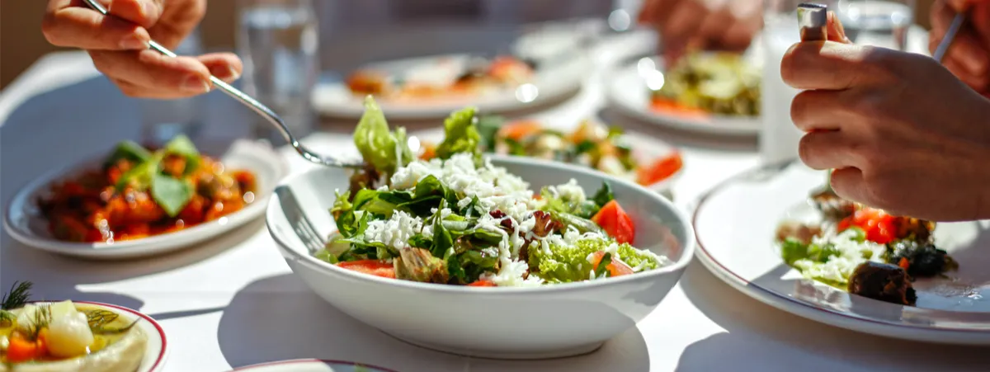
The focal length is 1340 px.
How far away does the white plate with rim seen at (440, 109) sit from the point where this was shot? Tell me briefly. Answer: Depth: 116.7 cm.
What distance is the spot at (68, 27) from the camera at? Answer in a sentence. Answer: I'd say 79.0 cm.
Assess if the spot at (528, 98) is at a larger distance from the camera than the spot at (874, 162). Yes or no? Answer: yes
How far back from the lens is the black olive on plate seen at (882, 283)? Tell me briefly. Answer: Roughly 75.7 cm.
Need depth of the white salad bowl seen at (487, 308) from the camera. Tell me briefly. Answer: Depth: 69.1 cm.
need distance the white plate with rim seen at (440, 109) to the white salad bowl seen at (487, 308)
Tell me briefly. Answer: approx 49.6 cm
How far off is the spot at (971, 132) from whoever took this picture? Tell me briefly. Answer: About 72.4 cm from the camera.
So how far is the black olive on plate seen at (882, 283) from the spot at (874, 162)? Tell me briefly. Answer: Just about 7.0 cm.
